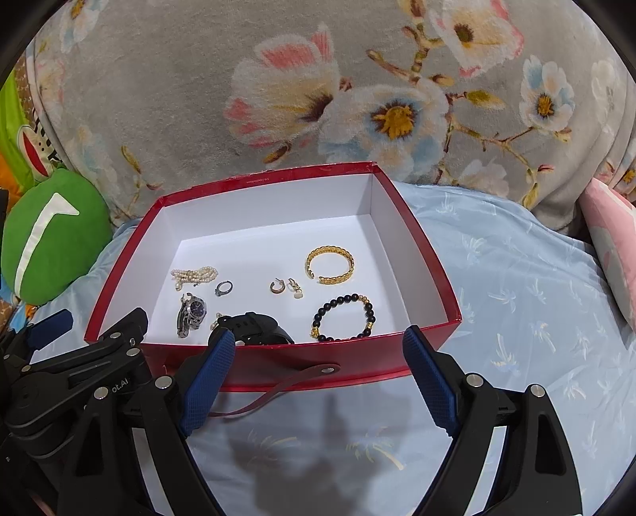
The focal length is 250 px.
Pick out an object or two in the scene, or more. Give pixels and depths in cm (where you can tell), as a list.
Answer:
- black watch (254, 327): 18.5 cm
- silver watch (190, 313): 25.7 cm
- green round cushion (47, 242)
- black bead bracelet (344, 317)
- red box (429, 254): 19.7 cm
- pearl bracelet (194, 274)

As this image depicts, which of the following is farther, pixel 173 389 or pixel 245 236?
pixel 245 236

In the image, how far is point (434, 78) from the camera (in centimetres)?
25.0

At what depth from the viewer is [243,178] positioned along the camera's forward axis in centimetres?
30.7

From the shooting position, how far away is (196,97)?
27.3cm

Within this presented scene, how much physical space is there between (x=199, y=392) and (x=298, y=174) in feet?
0.972

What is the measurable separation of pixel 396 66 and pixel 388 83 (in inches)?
1.18

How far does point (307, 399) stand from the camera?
0.201m

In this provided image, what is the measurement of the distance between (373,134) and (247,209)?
22.6 cm

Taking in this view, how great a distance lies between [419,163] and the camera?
385mm

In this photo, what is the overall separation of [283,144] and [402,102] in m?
0.198

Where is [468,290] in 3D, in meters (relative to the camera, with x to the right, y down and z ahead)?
(0.197, 0.031, 0.284)

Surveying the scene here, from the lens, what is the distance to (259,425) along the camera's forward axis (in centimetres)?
18.2

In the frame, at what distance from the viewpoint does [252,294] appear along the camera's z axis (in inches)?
11.23

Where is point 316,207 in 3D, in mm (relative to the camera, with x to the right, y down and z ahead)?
(-5, -86, 355)

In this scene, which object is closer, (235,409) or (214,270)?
(235,409)

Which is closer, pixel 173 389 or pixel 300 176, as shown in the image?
pixel 173 389

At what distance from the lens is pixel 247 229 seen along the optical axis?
0.369 metres
